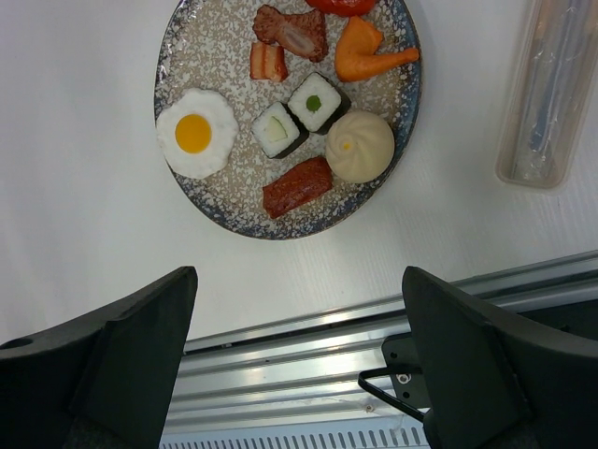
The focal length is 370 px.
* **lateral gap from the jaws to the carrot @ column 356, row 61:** 47 mm right.
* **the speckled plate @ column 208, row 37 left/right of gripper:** Left.
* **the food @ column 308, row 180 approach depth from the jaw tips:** 168 mm.
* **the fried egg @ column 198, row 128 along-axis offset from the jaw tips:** 238 mm.
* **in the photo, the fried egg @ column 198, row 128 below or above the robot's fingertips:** Above.
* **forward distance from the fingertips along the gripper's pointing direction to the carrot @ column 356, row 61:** 217 mm.
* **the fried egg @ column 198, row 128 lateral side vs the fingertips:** Left.
